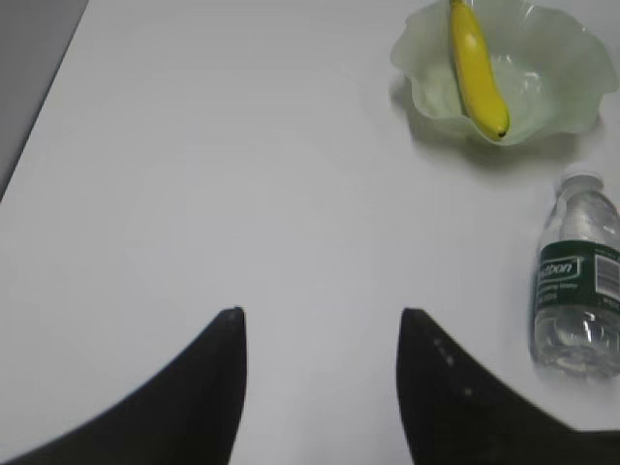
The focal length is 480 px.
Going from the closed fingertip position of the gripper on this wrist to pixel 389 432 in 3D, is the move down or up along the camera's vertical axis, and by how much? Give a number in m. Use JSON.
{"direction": "down", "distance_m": 0.109}

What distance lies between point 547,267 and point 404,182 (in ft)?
0.47

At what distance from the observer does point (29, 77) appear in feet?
1.62

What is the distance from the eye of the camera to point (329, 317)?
1.201 feet

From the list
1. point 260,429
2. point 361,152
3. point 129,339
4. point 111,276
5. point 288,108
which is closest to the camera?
point 260,429

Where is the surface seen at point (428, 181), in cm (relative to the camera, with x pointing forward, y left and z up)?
(44.2, -11.0, 3.1)

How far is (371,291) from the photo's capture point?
1.242ft

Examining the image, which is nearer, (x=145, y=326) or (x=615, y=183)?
(x=145, y=326)

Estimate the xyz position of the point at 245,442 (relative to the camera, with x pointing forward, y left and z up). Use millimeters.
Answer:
(317, 43, -150)

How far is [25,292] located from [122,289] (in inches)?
3.01

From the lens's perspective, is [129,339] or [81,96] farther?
[81,96]

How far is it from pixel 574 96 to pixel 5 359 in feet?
1.78

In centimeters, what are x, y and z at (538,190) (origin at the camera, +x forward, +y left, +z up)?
(43.4, -20.6, 2.2)

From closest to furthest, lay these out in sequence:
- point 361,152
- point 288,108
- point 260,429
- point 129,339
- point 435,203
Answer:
point 260,429 < point 129,339 < point 435,203 < point 361,152 < point 288,108

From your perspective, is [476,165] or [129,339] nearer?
[129,339]

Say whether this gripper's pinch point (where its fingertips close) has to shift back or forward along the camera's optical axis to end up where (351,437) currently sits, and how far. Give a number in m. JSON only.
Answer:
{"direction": "forward", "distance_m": 0.198}

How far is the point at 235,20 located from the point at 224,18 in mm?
16

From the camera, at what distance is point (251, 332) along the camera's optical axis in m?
0.36

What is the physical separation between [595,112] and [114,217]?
432 mm

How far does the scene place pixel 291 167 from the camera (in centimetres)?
45.6

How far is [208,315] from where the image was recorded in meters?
0.37

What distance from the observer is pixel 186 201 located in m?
0.43

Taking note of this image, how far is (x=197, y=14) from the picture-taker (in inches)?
23.79

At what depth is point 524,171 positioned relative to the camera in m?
0.45

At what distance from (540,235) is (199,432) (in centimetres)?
39.0

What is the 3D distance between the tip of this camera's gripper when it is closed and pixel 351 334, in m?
0.25

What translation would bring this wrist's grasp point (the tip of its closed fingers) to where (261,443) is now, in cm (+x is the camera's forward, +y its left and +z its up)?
(19.6, 3.5, -11.5)
